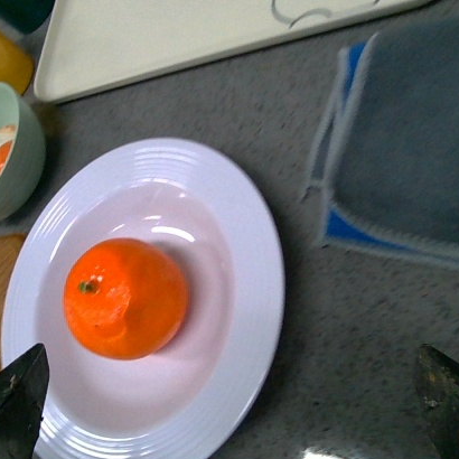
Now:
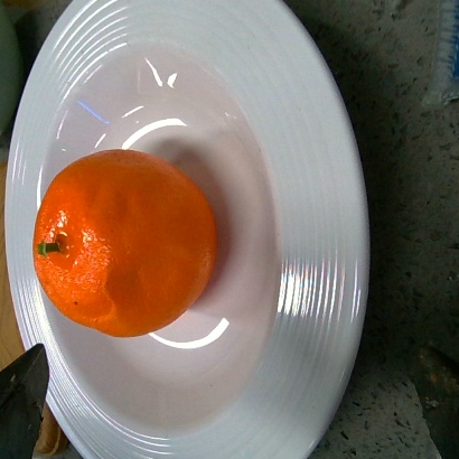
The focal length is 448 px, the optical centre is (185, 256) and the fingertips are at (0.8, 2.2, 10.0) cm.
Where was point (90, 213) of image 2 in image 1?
[123, 269]
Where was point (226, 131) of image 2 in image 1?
[203, 241]
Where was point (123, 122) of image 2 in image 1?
[133, 224]
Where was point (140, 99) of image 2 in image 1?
[149, 212]
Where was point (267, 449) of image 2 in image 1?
[214, 423]
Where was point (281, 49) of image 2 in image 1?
[249, 203]
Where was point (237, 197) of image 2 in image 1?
[203, 282]
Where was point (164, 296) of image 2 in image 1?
[155, 328]
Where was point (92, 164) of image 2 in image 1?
[123, 242]
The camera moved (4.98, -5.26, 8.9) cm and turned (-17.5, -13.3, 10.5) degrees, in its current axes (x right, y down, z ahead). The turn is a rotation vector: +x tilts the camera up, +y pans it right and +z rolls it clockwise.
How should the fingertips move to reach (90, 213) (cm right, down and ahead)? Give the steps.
In image 1: (123, 269)
Lens distortion: small
With the camera's turn undone = (123, 269) rotated by (17.5, 13.3, -10.5) degrees = (218, 131)
Disparity in x = 218 - 90 = 128 px
Pixels from centre = 218 - 185 = 33 px
Depth = (focal length × move right - pixels from centre × move ahead) / disparity = (448 × 4.98 - 33 × 8.9) / 128 = (2231.04 - 293.7) / 128 = 1937.34 / 128 = 15.1 cm
Right of the camera = (x - centre x) × depth / focal length = (90 - 185) × 15.1 / 448 = -3.2 cm
Down from the camera = (y - centre y) × depth / focal length = (213 - 256) × 15.1 / 448 = -1.4 cm
Offset = (right, down, depth) - fingertips = (-3.2, -1.4, 15.1) - (0.8, 2.2, 10.0) = (-4.0, -3.6, 5.1) cm
Between the fingers? no
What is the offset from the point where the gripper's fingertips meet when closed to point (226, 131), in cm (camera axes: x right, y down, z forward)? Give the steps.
In image 1: (203, 241)
Lens distortion: small
With the camera's turn undone = (203, 241) rotated by (17.5, 13.3, -10.5) degrees = (298, 81)
Disparity in x = 298 - 226 = 72 px
Pixels from centre = 298 - 185 = 113 px
Depth = (focal length × move right - pixels from centre × move ahead) / disparity = (448 × 4.98 - 113 × 8.9) / 72 = (2231.04 - 1005.7) / 72 = 1225.34 / 72 = 17.0 cm
Right of the camera = (x - centre x) × depth / focal length = (226 - 185) × 17.0 / 448 = 1.6 cm
Down from the camera = (y - centre y) × depth / focal length = (131 - 256) × 17.0 / 448 = -4.7 cm
Offset = (right, down, depth) - fingertips = (1.6, -4.7, 17.0) - (0.8, 2.2, 10.0) = (0.8, -6.9, 7.0) cm
Between the fingers? no
